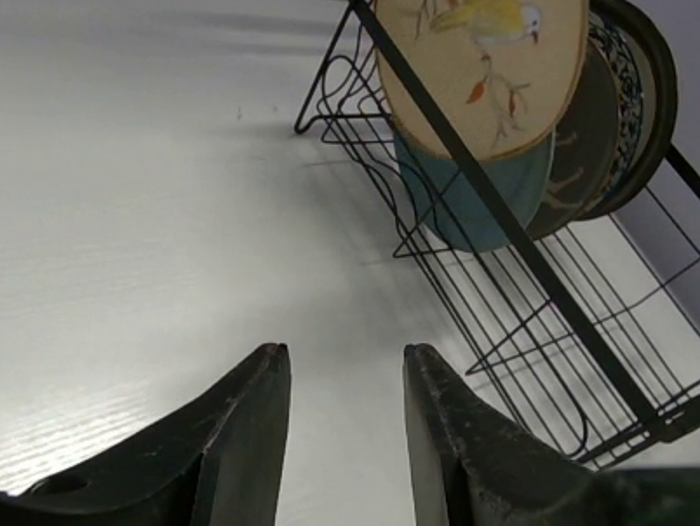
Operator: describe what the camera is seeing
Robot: Two dark gripper fingers over a pale surface, with a black wire rack holding several plates, the front one painted with a yellow bird.
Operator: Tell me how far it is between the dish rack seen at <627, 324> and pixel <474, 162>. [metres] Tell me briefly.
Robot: roughly 0.350 metres
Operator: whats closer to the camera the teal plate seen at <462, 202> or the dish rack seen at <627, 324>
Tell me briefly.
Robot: Going with the teal plate.
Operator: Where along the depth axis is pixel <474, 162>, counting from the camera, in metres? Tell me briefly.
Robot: Roughly 0.485 metres from the viewpoint.
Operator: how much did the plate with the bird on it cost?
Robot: Can't tell from a photo
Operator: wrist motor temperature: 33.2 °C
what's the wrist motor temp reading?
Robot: 33.2 °C
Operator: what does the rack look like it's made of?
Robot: Black metal wire
